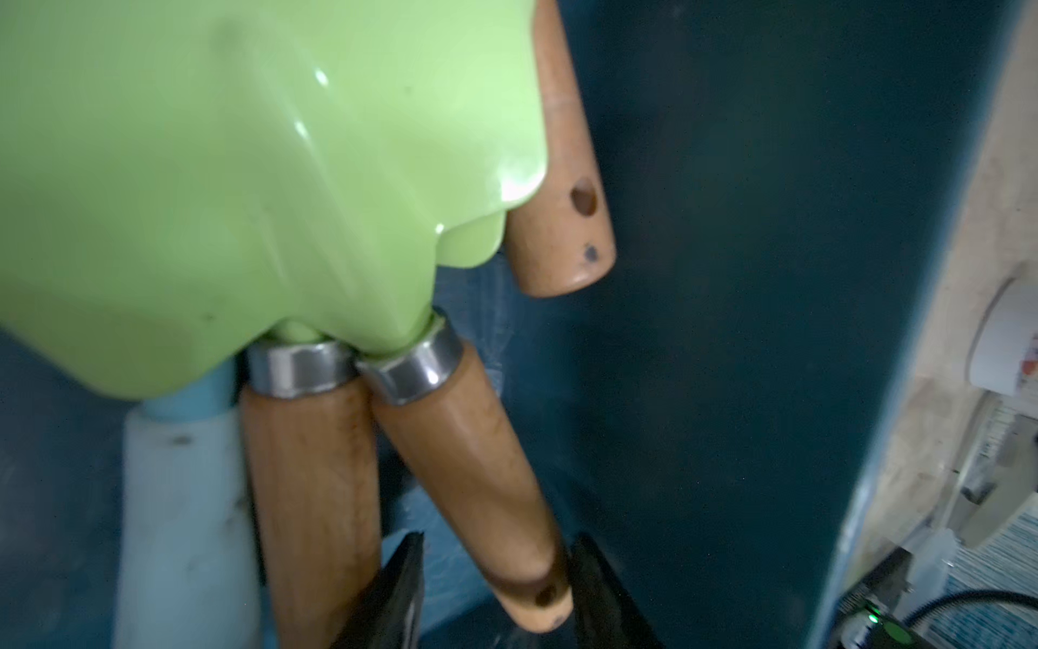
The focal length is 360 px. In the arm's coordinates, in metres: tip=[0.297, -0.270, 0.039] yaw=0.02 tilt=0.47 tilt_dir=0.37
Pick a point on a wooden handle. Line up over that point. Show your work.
Wooden handle: pixel (311, 436)
Spot straight below the gripper: (502, 519)
Gap right in the image ≈ -0.039 m
Gap up in the image ≈ 0.040 m
Image right, in the arm's axes = (cos(yaw), sin(yaw)) = (cos(0.02), sin(0.02)) = (1.000, 0.020)
Image up, in the arm's axes = (-sin(yaw), cos(yaw)) = (-0.020, 1.000)
Move = gap right * image right + gap up * image up = -0.039 * (1.000, 0.020) + 0.040 * (-0.020, 1.000) = (-0.040, 0.039) m
Target = tip + move = (0.297, -0.270) + (-0.040, 0.039) = (0.257, -0.231) m
Length of the move = sqrt((-0.040)^2 + 0.039^2) = 0.056 m
Lined up before moving (within 0.02 m)? 0.056 >= 0.02, so no
